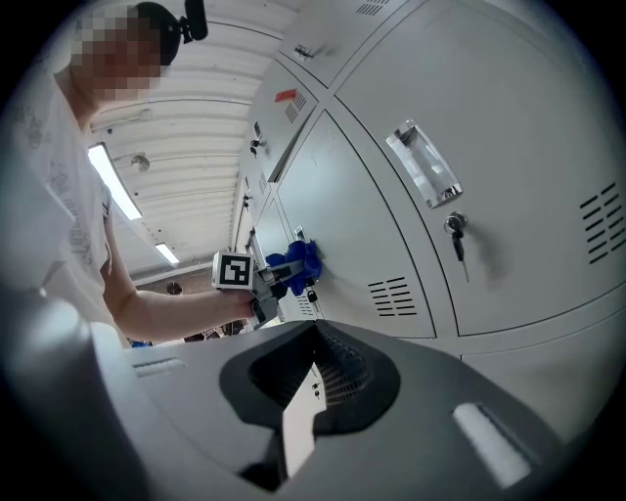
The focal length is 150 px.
Which object, the surface at (x=441, y=207) or the surface at (x=373, y=324), has more distance to the camera?
the surface at (x=373, y=324)

Any idea how far the point at pixel (x=295, y=255) is from the handle at pixel (x=422, y=165), in cm?
roughly 28 cm

Depth comparison between the handle at pixel (x=422, y=165) and the point at pixel (x=295, y=255): which is farther?
the point at pixel (x=295, y=255)

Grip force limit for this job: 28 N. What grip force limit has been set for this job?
The grip force limit is set to 28 N.

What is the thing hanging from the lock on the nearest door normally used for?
It is a key, normally used to lock and unlock the door.

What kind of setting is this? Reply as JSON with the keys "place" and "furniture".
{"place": "indoor room", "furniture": "grey metal lockers"}

Give me the range from the camera to the surface at (x=224, y=125). Give it in cm.
roughly 120 cm

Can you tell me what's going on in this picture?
A person in a white top holds a device with a black-and-white square marker up to a row of grey lockers, seen through a wide-angle camera with a dark gripper in the foreground.

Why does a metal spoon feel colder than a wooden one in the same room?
Metal conducts heat away from your hand faster than wood does, so it feels colder even at the same temperature.

